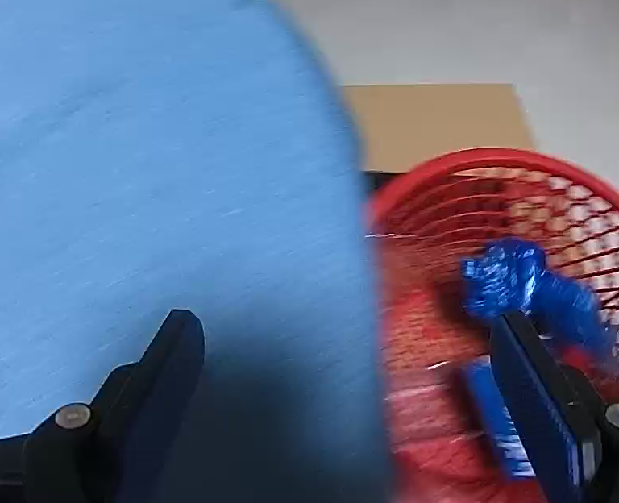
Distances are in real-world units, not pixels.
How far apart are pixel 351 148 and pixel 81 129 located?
15.1 centimetres

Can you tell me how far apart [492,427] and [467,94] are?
353mm

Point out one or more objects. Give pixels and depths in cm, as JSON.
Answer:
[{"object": "table", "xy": [38, 118], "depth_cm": 25.6}]

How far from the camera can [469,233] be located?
362 mm

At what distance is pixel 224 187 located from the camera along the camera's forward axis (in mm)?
234

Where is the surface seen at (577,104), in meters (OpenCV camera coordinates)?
(0.699, -0.369, 1.116)

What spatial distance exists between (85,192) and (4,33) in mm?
194

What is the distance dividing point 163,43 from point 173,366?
25.2cm

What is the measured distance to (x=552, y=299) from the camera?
30.5cm

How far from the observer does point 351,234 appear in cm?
22.3

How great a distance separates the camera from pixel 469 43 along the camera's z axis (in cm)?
122.0

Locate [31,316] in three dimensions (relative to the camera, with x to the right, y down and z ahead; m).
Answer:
(-0.126, 0.033, 0.200)

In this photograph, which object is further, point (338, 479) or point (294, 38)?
point (294, 38)

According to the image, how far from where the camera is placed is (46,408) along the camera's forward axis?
18.1cm

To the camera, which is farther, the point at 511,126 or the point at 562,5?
the point at 562,5

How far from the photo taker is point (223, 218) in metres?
0.226

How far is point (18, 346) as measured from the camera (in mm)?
193
